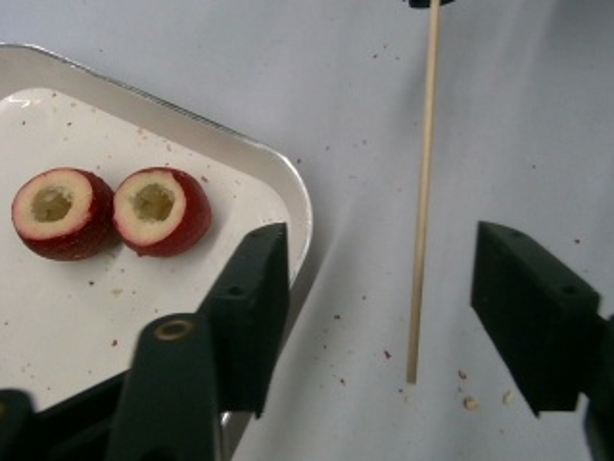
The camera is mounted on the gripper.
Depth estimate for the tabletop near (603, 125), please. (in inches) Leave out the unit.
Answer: 6.1
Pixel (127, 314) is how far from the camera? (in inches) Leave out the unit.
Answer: 6.0
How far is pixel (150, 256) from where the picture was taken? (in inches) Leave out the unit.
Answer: 5.6
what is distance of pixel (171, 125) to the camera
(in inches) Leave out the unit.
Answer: 6.2
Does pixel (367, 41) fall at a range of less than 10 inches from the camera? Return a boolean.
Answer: True
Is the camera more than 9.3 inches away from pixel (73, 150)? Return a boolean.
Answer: False
